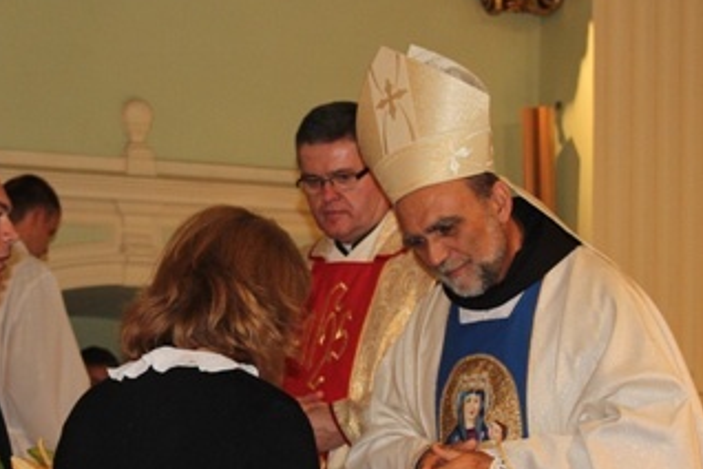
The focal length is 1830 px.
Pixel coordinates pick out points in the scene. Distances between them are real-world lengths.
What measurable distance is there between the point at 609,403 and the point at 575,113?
557 cm

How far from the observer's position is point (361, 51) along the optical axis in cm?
850

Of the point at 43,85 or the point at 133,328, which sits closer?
the point at 133,328

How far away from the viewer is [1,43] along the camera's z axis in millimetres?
7557

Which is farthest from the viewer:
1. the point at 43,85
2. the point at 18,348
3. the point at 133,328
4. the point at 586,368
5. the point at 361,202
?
the point at 43,85

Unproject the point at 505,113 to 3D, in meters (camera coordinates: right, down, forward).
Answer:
(0.74, -0.58, 8.96)

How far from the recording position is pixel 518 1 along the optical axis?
8770 millimetres

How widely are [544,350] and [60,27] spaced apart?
4.75 meters

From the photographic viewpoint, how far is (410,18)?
8.66 m

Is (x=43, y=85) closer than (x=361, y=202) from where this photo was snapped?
No

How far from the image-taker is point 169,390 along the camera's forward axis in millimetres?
2505

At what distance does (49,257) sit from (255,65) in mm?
1345

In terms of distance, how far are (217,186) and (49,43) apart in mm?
974

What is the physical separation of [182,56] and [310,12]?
0.69 meters

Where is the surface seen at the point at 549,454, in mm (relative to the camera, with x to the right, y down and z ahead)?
(343, 381, 3180)

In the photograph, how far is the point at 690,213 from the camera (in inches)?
341

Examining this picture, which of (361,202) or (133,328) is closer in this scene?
(133,328)

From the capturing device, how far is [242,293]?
259 centimetres

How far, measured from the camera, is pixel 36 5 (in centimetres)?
766

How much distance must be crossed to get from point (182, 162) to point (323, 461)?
3.93m

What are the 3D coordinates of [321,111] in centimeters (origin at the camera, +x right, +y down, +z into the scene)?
(-7, -28, 421)

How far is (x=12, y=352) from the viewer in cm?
553

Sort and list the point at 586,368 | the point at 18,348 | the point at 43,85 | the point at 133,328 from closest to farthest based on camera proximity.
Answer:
the point at 133,328, the point at 586,368, the point at 18,348, the point at 43,85
